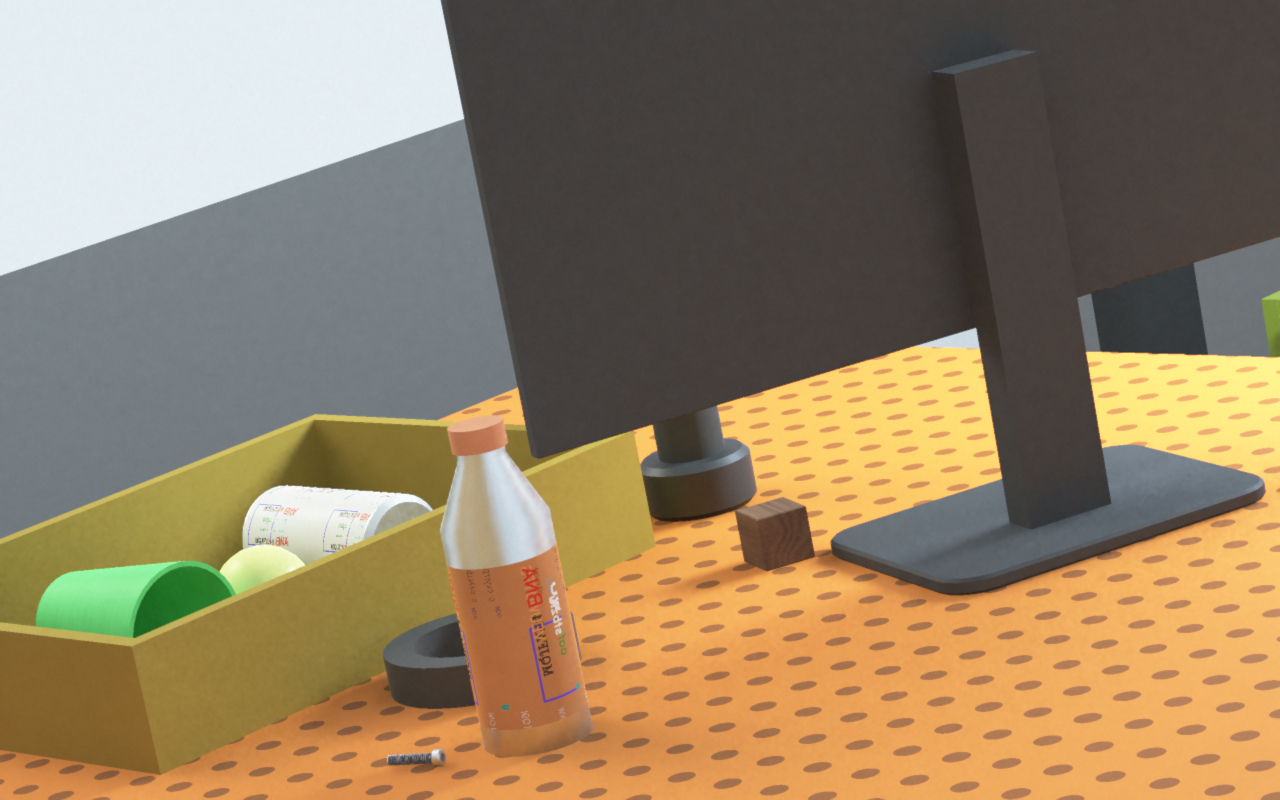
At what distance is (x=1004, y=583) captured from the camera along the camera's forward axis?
2.24 m

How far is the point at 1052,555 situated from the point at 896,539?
12.1cm

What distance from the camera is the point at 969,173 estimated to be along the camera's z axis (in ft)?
7.42

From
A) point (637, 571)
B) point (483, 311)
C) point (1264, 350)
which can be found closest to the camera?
point (637, 571)

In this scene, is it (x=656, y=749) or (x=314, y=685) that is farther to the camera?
(x=314, y=685)

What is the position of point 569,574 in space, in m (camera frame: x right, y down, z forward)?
(-0.043, 0.105, 2.412)

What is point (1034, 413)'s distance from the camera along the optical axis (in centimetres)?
229.9

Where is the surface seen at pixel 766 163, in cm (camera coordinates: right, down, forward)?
(7.1, -13.2, 223.3)

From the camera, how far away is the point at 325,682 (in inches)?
89.69

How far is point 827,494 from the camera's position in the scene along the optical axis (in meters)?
2.51

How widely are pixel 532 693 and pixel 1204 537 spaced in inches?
16.44

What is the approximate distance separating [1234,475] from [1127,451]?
109 millimetres

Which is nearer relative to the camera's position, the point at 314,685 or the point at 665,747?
the point at 665,747

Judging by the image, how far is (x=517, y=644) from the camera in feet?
6.87

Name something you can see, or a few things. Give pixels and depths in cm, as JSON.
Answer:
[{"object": "bottle", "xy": [510, 599], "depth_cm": 208.7}, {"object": "bolt", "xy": [419, 758], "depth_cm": 211.9}]

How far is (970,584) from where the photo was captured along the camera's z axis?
223.7 centimetres

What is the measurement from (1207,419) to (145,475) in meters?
3.36

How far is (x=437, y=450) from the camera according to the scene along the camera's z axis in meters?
2.56
